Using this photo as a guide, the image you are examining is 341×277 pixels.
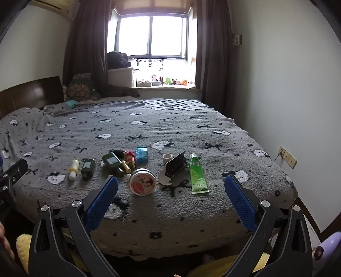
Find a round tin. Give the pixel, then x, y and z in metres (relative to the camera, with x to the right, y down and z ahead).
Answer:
[142,180], at (-0.064, 0.095, 0.293)

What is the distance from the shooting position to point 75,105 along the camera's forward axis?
1243 mm

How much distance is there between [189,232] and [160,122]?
606mm

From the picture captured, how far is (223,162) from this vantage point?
430mm

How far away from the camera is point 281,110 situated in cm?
90.2

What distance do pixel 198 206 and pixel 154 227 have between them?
0.11m

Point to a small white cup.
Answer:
(168,158)

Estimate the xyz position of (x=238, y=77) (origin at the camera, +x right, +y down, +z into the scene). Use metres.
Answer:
(0.970, -0.880, 1.523)

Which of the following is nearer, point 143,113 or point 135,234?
point 135,234

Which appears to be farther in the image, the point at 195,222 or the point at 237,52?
the point at 237,52

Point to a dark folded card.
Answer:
(176, 167)

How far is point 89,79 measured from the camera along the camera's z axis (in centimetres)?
145.0

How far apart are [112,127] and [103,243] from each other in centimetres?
61.3

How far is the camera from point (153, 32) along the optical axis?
1879 millimetres

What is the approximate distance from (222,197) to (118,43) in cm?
279.4

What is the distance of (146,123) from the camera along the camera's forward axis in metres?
0.74

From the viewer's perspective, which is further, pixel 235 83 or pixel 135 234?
pixel 235 83

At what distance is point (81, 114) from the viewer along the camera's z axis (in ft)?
3.14

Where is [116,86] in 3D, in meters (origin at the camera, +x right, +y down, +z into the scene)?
(-0.763, -0.761, 1.650)

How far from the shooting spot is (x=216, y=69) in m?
1.52

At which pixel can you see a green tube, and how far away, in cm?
(197, 173), 36.9 cm
